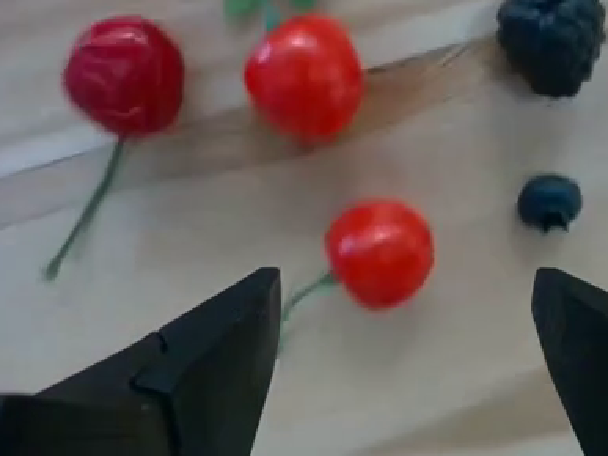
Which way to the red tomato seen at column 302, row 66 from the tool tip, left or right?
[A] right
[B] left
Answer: B
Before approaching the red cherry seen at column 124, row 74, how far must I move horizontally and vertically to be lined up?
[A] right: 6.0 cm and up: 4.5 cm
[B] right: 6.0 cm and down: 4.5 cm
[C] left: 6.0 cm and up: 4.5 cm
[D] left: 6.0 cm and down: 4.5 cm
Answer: C
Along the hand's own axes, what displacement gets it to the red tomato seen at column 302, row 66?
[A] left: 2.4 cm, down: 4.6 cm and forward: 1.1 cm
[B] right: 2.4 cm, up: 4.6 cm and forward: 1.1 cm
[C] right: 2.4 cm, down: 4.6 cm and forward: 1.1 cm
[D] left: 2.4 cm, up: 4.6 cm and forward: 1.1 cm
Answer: D
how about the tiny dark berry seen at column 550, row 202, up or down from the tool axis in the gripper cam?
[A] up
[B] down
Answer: A
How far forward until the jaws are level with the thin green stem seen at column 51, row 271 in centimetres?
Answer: 2.0 cm
